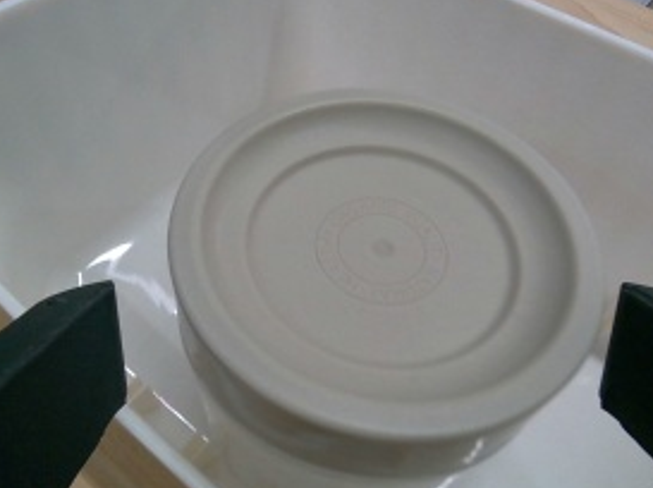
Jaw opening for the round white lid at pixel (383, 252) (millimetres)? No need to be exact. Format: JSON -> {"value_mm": 76}
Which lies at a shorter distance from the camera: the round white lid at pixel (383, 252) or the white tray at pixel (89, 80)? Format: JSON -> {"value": "round white lid"}
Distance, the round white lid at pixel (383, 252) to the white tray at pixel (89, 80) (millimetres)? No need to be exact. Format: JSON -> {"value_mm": 110}
